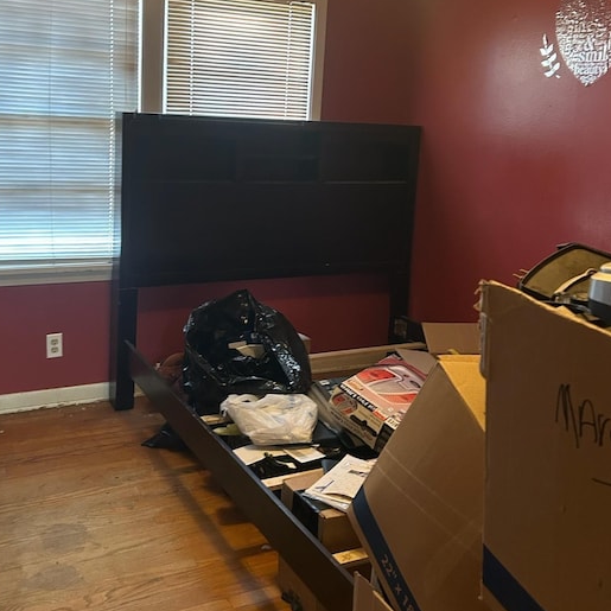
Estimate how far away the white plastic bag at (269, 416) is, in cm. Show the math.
Opposite edges: (221, 410), (318, 410)
Physical size ≈ 36.5 cm
Size in pixels = 318 - 221 = 97 px
Focal length ≈ 720 px
Distance from the camera = focal length · physical size / size in pixels = 720 · 36.5 / 97 = 270.9 cm
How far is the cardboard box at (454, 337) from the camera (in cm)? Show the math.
Opposite edges: (424, 339), (479, 339)
Physical size ≈ 22.8 cm
Size in pixels = 479 - 424 = 55 px
Distance from the camera = focal length · physical size / size in pixels = 720 · 22.8 / 55 = 298.5 cm
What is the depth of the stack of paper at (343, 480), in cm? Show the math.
Opposite edges: (303, 494), (375, 459)
Physical size ≈ 24.5 cm
Size in pixels = √((375 - 303)² + (494 - 459)²) = 80 px
Distance from the camera = focal length · physical size / size in pixels = 720 · 24.5 / 80 = 220.5 cm
